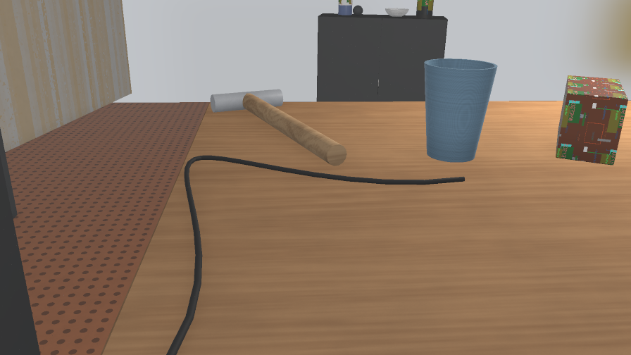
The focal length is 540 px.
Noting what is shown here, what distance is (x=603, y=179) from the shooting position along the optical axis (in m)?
0.57

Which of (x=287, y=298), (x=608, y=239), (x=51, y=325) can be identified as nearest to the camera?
(x=287, y=298)

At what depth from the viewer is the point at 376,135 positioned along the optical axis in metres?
0.72

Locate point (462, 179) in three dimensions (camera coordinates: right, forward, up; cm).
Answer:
(15.2, 55.7, -0.3)

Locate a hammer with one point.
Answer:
(281, 121)

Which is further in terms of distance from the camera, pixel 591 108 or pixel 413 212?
pixel 591 108

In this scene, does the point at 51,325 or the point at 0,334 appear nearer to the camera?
the point at 0,334

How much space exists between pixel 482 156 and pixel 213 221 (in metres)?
0.34

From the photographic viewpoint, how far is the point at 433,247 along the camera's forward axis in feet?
1.39

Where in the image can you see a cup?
[455, 106]

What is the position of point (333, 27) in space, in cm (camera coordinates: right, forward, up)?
(7.4, 223.1, 62.2)

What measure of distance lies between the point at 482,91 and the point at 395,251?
0.25 metres

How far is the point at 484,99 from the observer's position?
593mm

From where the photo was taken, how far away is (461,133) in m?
0.60

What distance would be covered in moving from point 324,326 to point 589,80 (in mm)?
543

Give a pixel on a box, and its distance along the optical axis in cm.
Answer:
(591, 120), 61.0 cm

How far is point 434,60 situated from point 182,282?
406mm

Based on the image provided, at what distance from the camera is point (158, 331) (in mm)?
320

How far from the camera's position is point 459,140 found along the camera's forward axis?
60.5 cm

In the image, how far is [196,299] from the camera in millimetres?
345
